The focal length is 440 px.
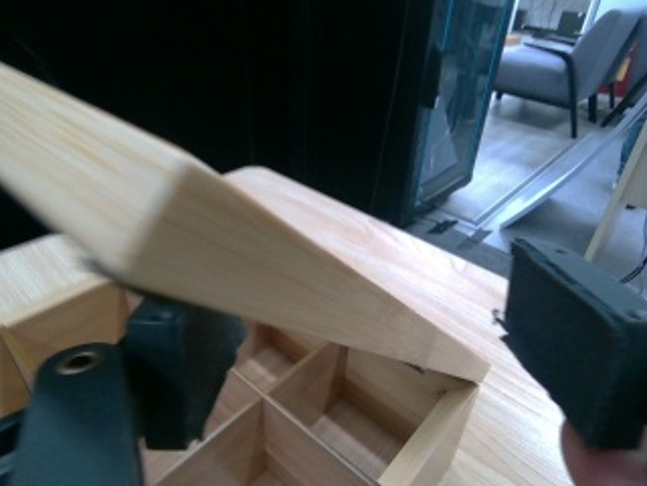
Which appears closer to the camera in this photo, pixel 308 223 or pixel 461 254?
pixel 308 223

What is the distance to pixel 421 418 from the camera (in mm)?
250

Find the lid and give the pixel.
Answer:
(164,213)

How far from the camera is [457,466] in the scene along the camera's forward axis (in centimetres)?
26.6

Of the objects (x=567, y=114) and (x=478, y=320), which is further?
(x=567, y=114)

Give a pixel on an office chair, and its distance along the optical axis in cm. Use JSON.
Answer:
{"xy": [579, 61], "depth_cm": 248.3}

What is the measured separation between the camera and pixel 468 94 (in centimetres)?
168.2

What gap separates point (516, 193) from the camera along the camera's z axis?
6.760 ft

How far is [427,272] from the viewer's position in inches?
16.98

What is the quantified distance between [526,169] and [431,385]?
237.8 cm

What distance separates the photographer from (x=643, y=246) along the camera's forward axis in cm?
169.9

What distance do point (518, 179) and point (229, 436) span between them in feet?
7.548

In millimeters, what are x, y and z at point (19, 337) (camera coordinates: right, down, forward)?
(-173, 54, 255)

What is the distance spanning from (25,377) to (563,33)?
4069 millimetres

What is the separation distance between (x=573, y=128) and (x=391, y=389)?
123.12 inches

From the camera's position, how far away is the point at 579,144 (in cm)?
269.5

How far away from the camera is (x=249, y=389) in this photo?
221mm

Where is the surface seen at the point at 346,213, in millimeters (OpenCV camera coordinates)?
(28, -35, 521)

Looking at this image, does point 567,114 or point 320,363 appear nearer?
point 320,363
